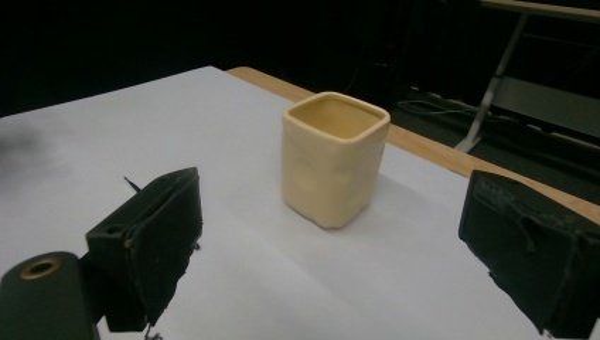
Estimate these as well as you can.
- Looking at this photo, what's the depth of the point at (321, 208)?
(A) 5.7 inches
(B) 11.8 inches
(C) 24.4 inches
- (B) 11.8 inches
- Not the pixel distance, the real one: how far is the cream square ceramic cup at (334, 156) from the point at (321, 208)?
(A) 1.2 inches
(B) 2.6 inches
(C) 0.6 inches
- (B) 2.6 inches
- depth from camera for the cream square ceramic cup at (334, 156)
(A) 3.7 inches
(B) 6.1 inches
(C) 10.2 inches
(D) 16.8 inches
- (C) 10.2 inches
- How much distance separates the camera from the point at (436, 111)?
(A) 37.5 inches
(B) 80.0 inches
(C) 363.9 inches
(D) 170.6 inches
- (B) 80.0 inches
